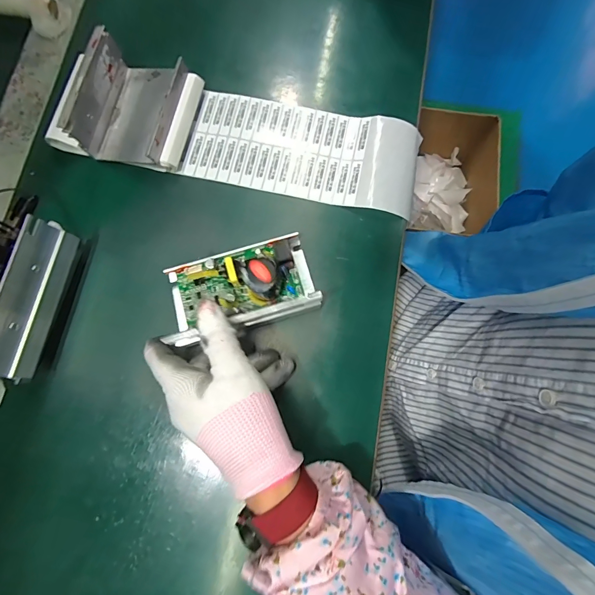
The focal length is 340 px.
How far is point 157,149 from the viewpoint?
33.3cm

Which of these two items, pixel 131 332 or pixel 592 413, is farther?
pixel 131 332

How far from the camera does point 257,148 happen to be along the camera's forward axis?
356 millimetres

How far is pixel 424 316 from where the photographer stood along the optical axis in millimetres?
434

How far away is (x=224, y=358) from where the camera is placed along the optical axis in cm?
23.4

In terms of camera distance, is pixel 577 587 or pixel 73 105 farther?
pixel 73 105

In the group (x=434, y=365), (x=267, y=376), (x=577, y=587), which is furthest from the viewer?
(x=434, y=365)

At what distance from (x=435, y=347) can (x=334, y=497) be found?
7.92 inches

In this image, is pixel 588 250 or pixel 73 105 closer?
pixel 588 250

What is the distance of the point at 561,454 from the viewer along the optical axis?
0.202 metres

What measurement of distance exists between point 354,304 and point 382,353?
0.171 ft

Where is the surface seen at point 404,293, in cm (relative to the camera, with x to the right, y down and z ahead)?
(15.5, -0.6, 49.5)

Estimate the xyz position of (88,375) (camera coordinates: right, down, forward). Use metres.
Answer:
(-0.191, 0.071, 0.313)

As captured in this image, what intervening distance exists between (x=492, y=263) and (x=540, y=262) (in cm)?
6.2

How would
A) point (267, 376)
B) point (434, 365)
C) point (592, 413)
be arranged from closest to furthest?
point (592, 413), point (267, 376), point (434, 365)

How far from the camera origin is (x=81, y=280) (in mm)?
335

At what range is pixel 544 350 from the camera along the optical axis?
0.767ft

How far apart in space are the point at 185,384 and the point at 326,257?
0.568 ft

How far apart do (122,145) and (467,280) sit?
0.381 metres

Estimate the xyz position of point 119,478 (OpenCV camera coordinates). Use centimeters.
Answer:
(-15.3, 15.6, 29.4)

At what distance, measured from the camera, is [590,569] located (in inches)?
5.60

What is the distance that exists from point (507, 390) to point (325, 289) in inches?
6.59

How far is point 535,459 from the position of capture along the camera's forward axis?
8.50 inches
